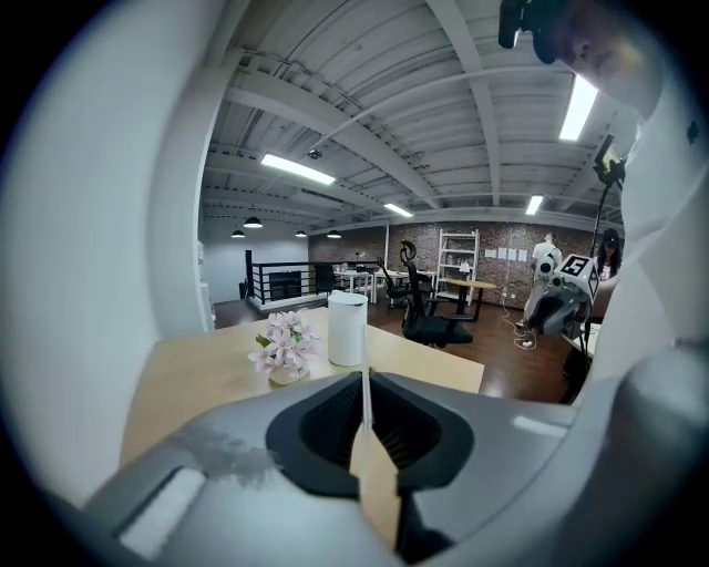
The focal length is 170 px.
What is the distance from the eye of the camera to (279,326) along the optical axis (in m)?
0.385

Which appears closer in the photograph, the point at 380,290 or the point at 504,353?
the point at 504,353

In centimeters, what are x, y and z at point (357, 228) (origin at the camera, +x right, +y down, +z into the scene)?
(-1.3, -200.3, 567.8)

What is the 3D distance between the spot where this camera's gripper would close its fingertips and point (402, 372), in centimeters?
44.9

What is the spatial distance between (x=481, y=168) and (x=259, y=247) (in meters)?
6.164

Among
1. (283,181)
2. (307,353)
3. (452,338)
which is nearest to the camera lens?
(307,353)

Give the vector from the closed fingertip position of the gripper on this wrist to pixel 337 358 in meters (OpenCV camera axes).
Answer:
(-0.071, 0.173, 0.386)

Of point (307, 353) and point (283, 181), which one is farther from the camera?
point (283, 181)

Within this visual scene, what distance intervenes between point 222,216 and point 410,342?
6397mm

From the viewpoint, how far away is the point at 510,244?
3234 millimetres

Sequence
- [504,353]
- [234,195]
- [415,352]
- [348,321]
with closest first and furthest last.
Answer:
1. [348,321]
2. [415,352]
3. [504,353]
4. [234,195]

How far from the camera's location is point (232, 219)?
4519mm

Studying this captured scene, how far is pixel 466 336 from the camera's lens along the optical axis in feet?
3.796

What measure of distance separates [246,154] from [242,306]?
3.024 meters

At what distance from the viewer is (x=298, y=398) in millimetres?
70

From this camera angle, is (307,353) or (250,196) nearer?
(307,353)

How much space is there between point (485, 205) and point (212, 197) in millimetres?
7025

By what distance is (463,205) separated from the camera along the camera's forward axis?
3.821 m

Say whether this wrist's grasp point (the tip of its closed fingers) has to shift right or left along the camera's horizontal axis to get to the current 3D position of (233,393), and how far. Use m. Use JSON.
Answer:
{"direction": "left", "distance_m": 0.325}

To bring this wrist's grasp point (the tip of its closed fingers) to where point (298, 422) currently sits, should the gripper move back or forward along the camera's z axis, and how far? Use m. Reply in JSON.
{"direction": "back", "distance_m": 0.052}

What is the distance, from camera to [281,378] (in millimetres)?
386

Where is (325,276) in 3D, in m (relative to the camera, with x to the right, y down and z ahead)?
(-0.627, -0.183, 3.188)

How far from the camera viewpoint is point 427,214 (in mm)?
4317

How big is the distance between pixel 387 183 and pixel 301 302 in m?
3.370

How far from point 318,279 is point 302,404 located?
332.8cm

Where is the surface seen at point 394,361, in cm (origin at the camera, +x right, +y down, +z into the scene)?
(12.8, 26.2, 54.1)

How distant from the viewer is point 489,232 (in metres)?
3.527
